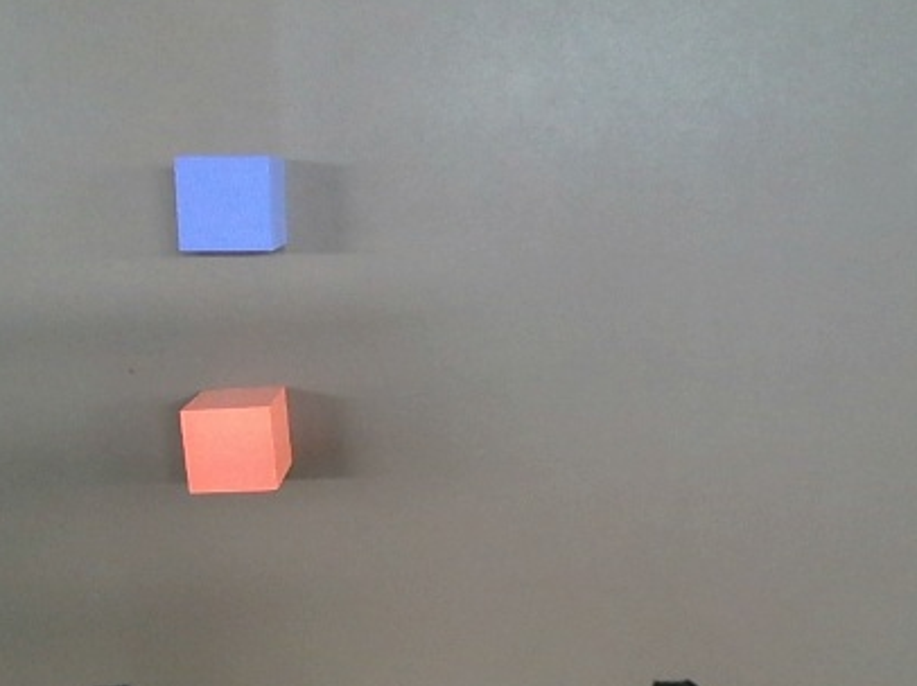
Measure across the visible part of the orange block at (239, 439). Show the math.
True span ≈ 7.0 cm
Edge pixels: (184, 443), (288, 437)
Apparent span = √((288 − 184)² + (443 − 437)²) = 104 px
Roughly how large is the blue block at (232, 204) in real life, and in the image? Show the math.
True span ≈ 6.9 cm
Edge pixels: (177, 204), (285, 204)
Apparent span = 285 − 177 = 108 px
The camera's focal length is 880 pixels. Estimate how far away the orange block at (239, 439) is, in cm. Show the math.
Depth = focal length × true span ÷ apparent span = 880 × 7.0 ÷ 104 = 59.2 cm
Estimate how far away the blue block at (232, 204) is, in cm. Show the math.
Depth = focal length × true span ÷ apparent span = 880 × 6.9 ÷ 108 = 56.2 cm
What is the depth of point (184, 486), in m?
0.673
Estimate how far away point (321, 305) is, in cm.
63.9
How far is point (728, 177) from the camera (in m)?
0.616
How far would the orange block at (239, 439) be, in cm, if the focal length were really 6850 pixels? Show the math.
Depth = focal length × true span ÷ apparent span = 6850 × 7.0 ÷ 104 = 461.1 cm
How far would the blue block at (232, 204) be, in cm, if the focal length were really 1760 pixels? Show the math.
Depth = focal length × true span ÷ apparent span = 1760 × 6.9 ÷ 108 = 112.4 cm
